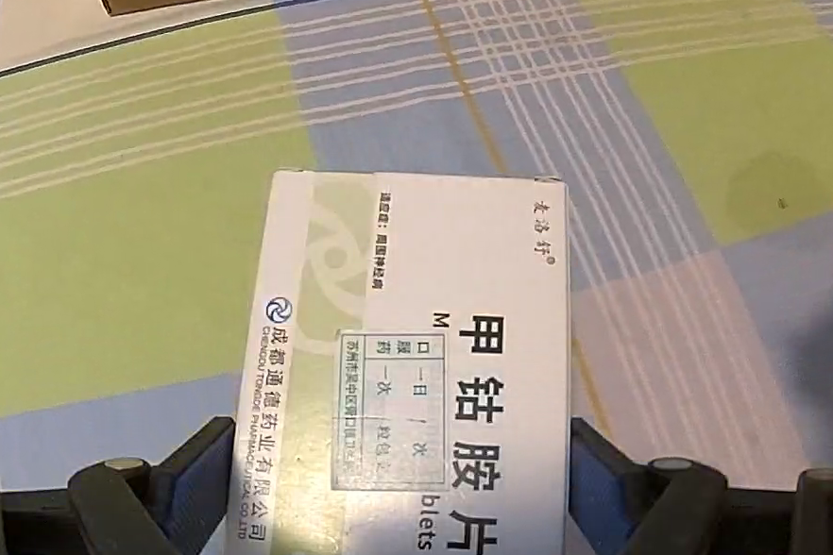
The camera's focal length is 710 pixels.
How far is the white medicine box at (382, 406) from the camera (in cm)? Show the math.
True span ≈ 6.8 cm
Edges: (239, 402), (569, 413)
Span in pixels = √((569 - 239)² + (413 - 402)²) = 330 px
Depth = focal length · true span / span in pixels = 710 · 6.8 / 330 = 14.6 cm
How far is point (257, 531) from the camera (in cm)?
13.2
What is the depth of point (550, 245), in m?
0.154
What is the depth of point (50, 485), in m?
0.216
